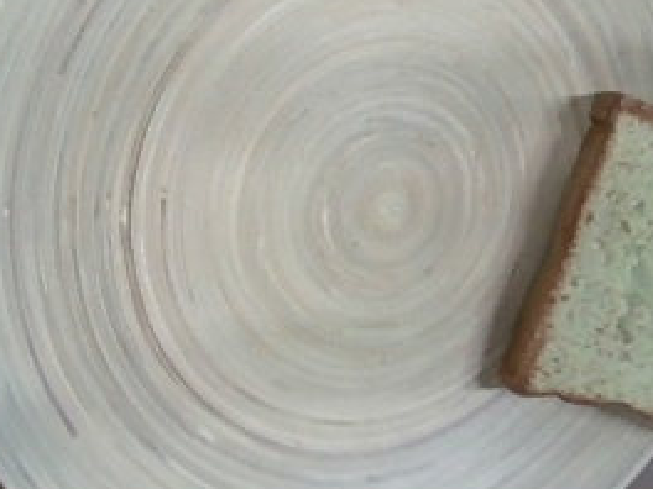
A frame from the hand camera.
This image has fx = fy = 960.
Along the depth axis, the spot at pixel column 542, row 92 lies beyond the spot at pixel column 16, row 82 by 3 inches.
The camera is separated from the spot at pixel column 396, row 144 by 13 inches.
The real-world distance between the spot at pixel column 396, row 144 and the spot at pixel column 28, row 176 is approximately 5 inches.
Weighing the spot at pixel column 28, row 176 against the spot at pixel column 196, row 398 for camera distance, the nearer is the spot at pixel column 28, row 176.
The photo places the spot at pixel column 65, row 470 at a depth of 12 inches.
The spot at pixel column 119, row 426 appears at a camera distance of 12 inches.
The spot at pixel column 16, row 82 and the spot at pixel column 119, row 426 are 4 inches apart.
